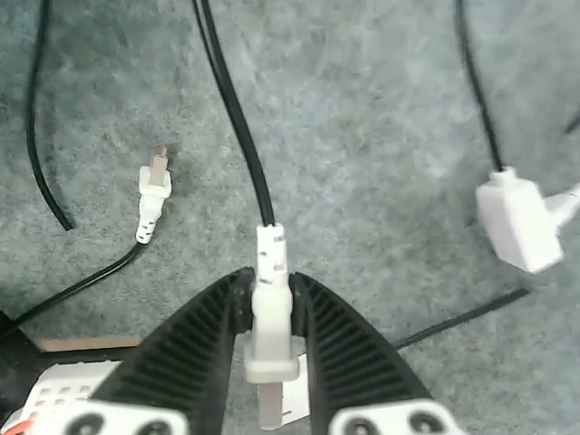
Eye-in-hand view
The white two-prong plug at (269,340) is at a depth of 116 mm.
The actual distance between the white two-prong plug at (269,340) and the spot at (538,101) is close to 195 mm.
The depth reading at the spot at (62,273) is 225 mm.
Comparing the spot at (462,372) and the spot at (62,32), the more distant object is the spot at (462,372).
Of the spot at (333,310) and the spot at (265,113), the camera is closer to the spot at (333,310).
